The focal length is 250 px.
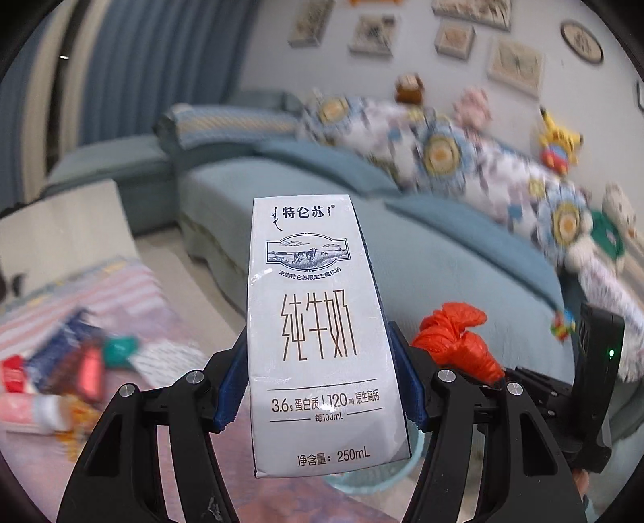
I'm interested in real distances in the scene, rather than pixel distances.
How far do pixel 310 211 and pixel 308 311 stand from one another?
0.189 feet

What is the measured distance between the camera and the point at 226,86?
5.713ft

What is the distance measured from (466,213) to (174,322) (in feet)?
2.658

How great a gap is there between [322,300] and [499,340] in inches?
18.25

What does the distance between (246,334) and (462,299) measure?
485 millimetres

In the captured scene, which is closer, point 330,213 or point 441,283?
point 330,213

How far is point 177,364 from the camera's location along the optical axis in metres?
0.223

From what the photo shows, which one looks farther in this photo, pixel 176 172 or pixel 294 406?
pixel 176 172

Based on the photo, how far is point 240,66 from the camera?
66.69 inches

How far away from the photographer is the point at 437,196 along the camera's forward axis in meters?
0.755

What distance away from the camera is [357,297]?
107 mm

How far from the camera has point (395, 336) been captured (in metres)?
0.104

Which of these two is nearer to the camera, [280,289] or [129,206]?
[280,289]

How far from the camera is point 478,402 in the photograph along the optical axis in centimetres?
6.5

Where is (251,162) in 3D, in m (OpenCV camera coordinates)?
(-0.299, -0.438, 0.952)

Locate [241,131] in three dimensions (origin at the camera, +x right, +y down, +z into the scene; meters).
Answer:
(-0.369, -0.618, 0.976)

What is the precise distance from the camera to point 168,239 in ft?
3.648
